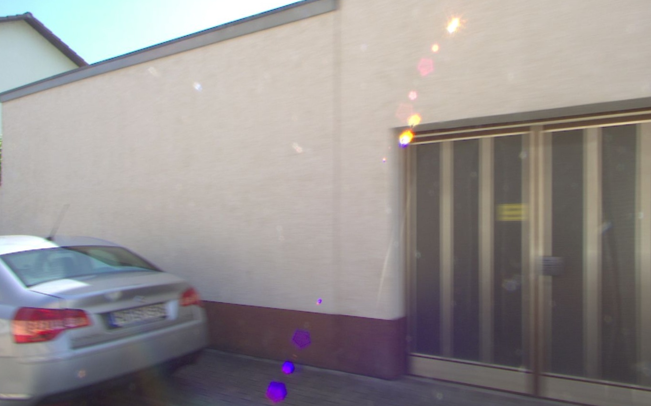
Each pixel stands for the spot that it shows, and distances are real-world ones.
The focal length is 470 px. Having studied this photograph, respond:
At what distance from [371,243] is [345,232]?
1.08ft

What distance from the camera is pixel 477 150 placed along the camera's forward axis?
14.6 feet

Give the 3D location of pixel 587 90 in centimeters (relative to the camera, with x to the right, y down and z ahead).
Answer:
(215, -89, 377)

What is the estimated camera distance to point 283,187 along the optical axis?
5.42 m

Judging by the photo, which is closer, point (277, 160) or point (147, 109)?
point (277, 160)

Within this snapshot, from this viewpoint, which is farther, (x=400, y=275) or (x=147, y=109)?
(x=147, y=109)

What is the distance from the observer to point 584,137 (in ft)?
13.1

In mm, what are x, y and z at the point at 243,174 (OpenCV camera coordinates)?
(-999, -328, 5762)

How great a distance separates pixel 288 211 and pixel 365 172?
104 centimetres

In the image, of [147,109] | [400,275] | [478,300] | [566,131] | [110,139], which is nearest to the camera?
[566,131]

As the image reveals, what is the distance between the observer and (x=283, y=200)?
17.7 ft

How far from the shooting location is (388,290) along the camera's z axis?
464cm

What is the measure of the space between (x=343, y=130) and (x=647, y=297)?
10.4 ft

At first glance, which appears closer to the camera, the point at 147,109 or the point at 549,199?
the point at 549,199

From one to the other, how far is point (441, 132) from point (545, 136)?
3.20 ft

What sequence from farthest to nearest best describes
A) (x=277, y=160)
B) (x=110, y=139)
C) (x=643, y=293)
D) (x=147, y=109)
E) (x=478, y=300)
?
(x=110, y=139), (x=147, y=109), (x=277, y=160), (x=478, y=300), (x=643, y=293)

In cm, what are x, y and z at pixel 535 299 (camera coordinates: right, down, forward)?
(187, 83, 404)

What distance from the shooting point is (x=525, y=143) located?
4247 mm

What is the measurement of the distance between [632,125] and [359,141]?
8.13ft

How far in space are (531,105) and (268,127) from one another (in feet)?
9.53

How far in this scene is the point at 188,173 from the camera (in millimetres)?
6289

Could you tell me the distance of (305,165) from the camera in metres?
5.27

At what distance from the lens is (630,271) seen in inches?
146
